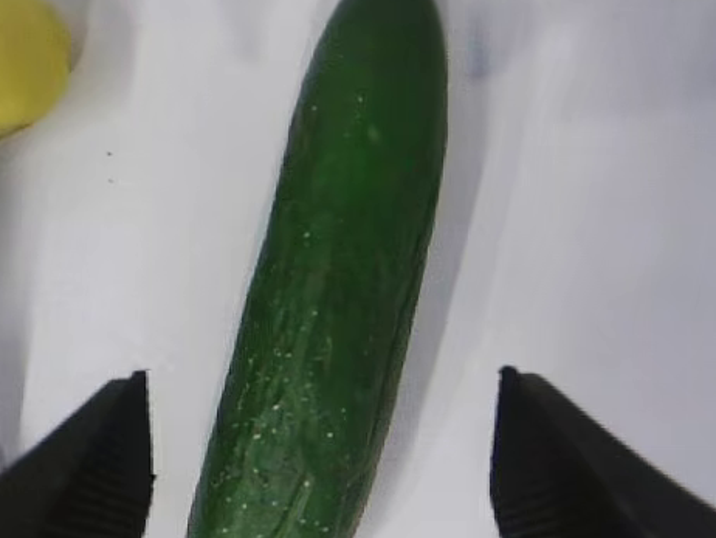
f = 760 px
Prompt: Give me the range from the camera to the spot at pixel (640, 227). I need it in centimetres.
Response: 21.3

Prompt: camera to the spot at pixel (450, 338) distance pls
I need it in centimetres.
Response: 22.1

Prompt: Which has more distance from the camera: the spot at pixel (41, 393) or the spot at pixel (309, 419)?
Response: spot at pixel (41, 393)

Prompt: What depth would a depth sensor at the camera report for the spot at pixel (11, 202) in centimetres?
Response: 22.6

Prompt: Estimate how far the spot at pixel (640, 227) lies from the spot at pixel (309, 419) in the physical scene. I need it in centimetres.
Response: 10.5

